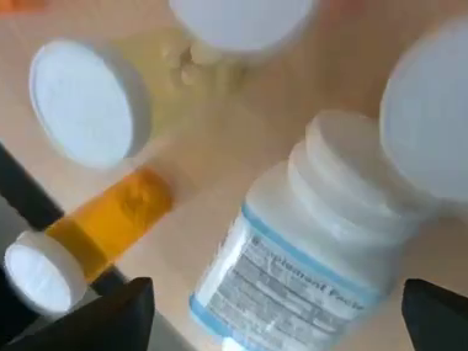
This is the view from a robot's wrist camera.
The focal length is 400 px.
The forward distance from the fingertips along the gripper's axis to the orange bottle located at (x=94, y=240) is 2.8 centimetres.
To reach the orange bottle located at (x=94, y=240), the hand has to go left.
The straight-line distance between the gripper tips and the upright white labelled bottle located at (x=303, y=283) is 1.3 centimetres.
